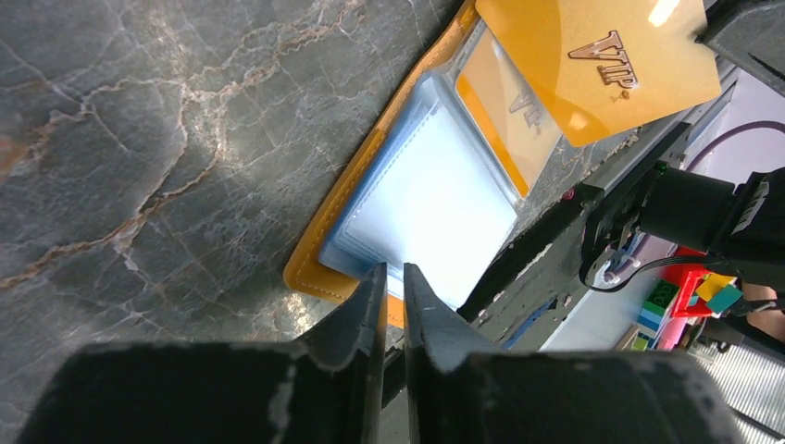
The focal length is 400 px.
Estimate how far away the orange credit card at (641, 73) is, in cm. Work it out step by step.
Real size ≈ 6.4 cm
Edge pixels: (520, 73), (716, 73)
Size in the image = 716 - 520 = 196 px
Depth = focal length × real size / size in the image = 400 × 6.4 / 196 = 13.1 cm
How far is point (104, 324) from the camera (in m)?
0.096
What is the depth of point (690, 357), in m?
0.033
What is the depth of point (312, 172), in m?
0.121
